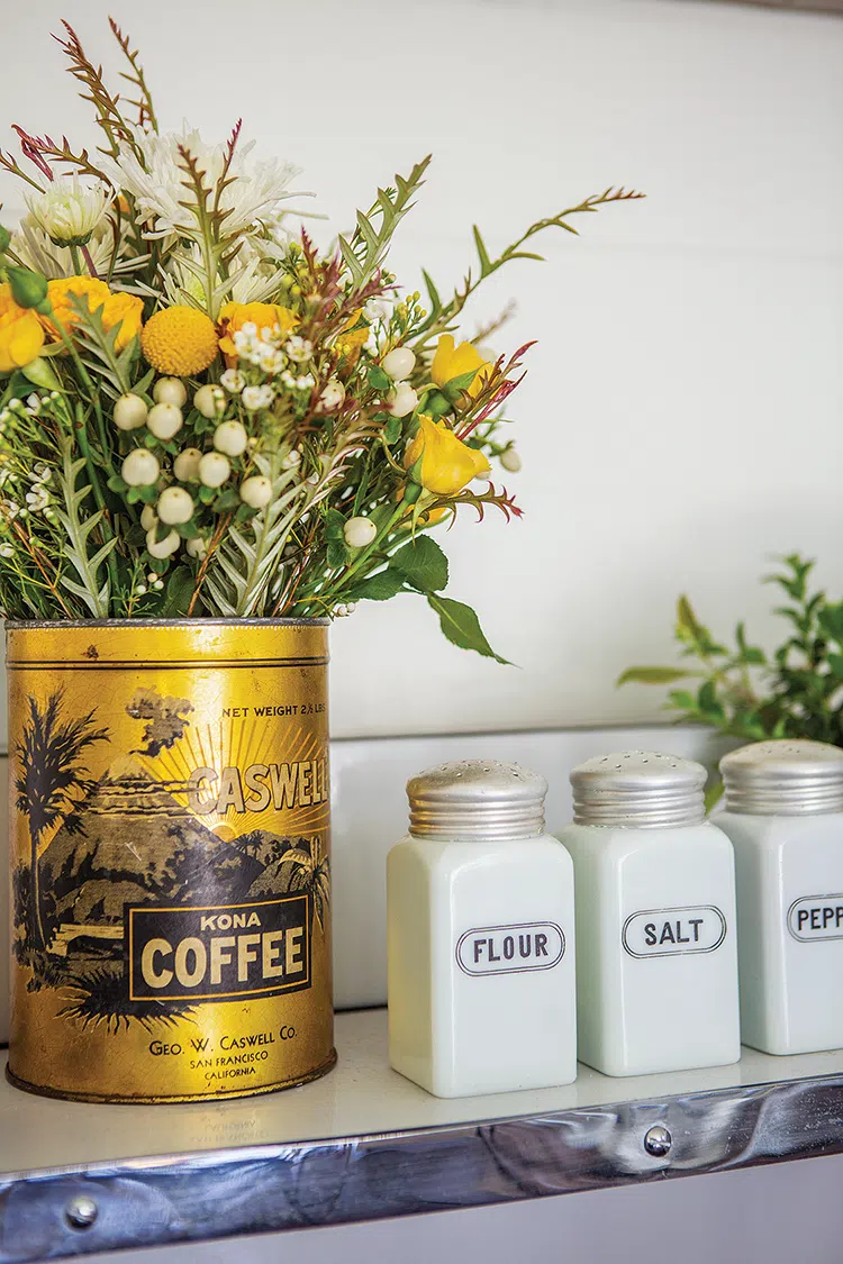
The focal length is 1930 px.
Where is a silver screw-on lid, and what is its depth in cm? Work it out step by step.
Location: (477, 801)
Opposite edges: (409, 801), (544, 800)
Size in the image = √((544 − 409)² + (801 − 800)²) = 135 px
Physical size ≈ 5.2 cm
Depth = focal length × physical size / size in the image = 1930 × 5.2 / 135 = 74.3 cm
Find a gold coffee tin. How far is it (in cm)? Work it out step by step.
Location: (170, 858)
Opposite edges: (170, 624), (170, 1098)
Size in the image = 1098 − 624 = 474 px
Physical size ≈ 18.0 cm
Depth = focal length × physical size / size in the image = 1930 × 18.0 / 474 = 73.3 cm
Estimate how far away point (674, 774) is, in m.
0.772
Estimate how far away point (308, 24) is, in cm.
96.3
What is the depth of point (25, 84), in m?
0.912
